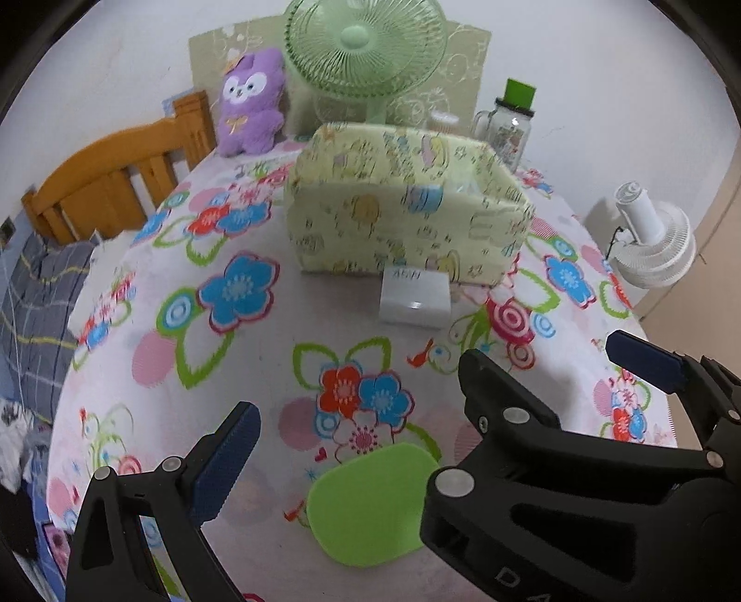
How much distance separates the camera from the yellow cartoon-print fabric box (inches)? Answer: 7.1 inches
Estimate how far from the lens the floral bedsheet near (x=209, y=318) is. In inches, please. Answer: 8.8 inches
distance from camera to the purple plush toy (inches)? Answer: 14.5 inches
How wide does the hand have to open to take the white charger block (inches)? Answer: 2.2 inches
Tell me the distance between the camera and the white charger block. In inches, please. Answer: 8.6 inches
